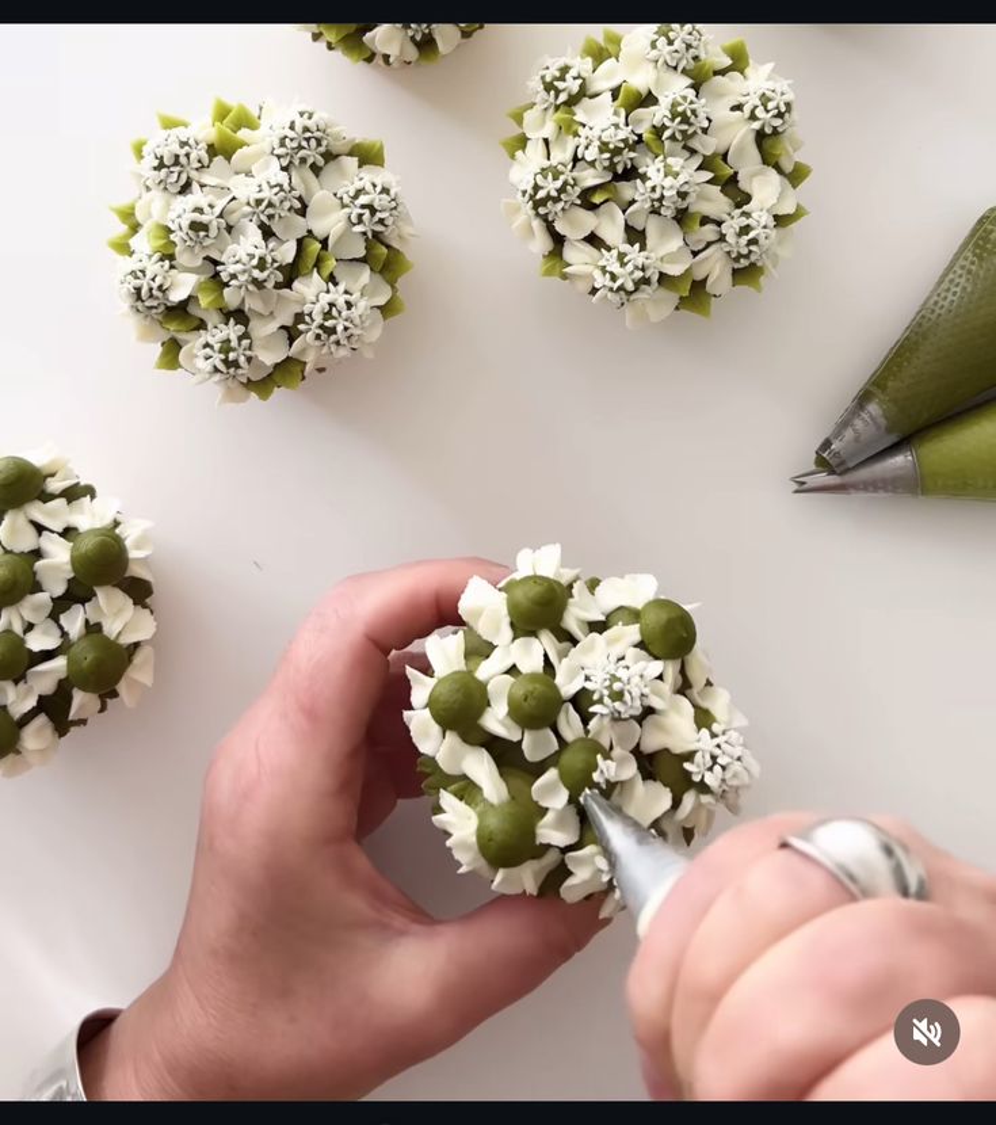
Query: Longest side of the silver ring located at column 862, row 858 — how long? Give it in cm.
Result: 2.3
Query: I'm wondering whether the floral cupcake topper located at column 571, row 724 is less wide than 4.9 cm. Yes or no?
Result: No
Query: In the real world, how wide is the green buttercream ball located at column 508, row 832? Give it in cm.
Result: 1.4
Query: Tell me: the green buttercream ball located at column 508, row 832 or the silver ring located at column 862, row 858, which is nearer the camera?
Result: silver ring
